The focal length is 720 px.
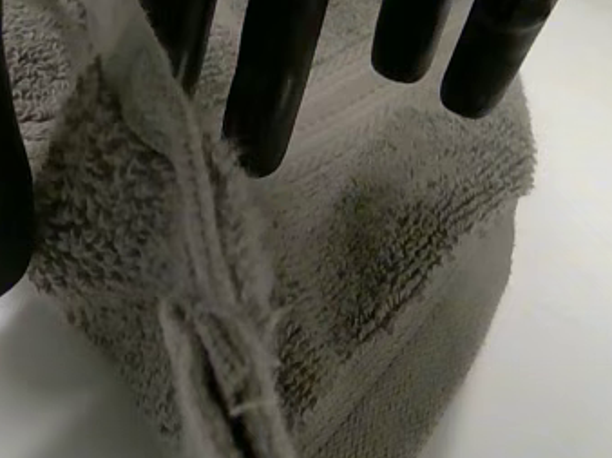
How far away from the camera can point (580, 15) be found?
54.6 centimetres

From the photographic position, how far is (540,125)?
401 millimetres

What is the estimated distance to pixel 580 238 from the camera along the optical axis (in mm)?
336

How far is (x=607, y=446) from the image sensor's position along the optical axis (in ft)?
0.838

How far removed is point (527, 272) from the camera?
1.012ft

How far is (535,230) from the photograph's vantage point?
0.329 meters

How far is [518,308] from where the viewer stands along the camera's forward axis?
0.954 ft
